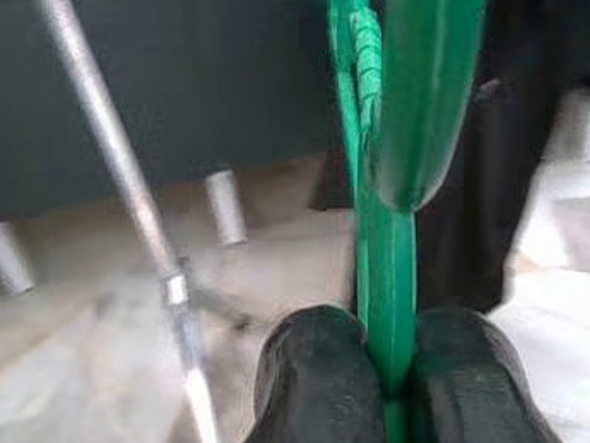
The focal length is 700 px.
Question: Camera-wise, the surface at (197, 380) or the surface at (558, 310), which is closer?
Answer: surface at (197, 380)

Question: If I'm looking through this camera, how far away is the surface at (395, 368), in inches? Digits only.
Answer: 3.1

Question: Of the two, the surface at (195, 377) and the surface at (28, 440), which one is farther back?
Answer: surface at (28, 440)

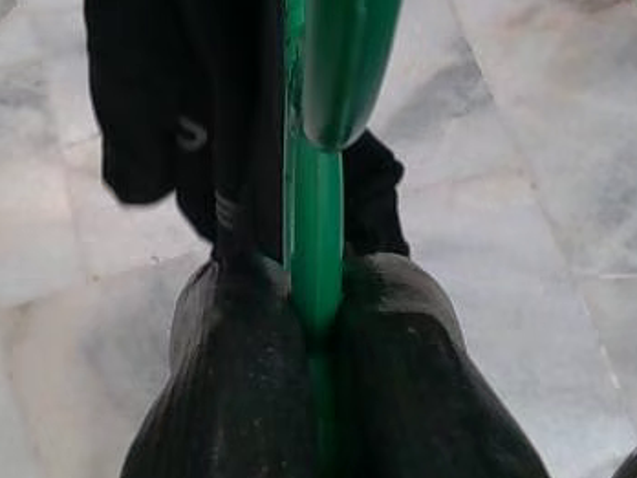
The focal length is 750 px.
Question: Camera-wise, the surface at (114, 336) or the surface at (363, 110), which is closer?
Answer: surface at (363, 110)

Question: If I'm looking through this camera, how far away is the surface at (434, 57), in inches? Digits only.
Answer: 42.0

Question: Of the two, the surface at (592, 99) and the surface at (282, 358), which one is farther back?
Answer: surface at (592, 99)

